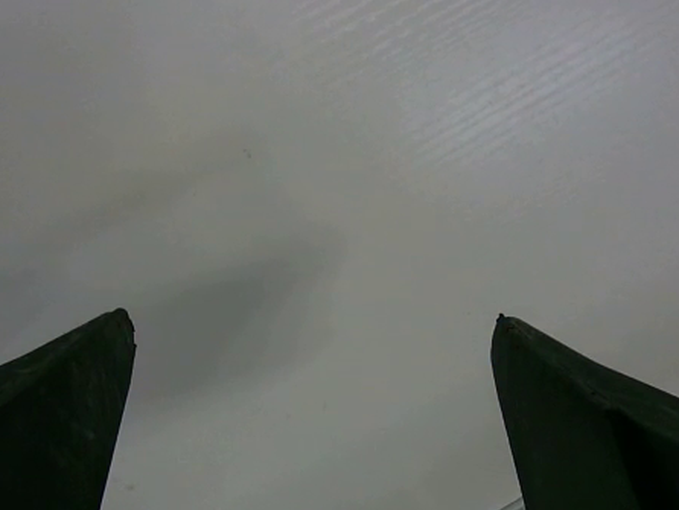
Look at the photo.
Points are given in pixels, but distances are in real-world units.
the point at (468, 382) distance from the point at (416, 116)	132 mm.
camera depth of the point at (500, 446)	307 mm.
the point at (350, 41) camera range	200 mm.
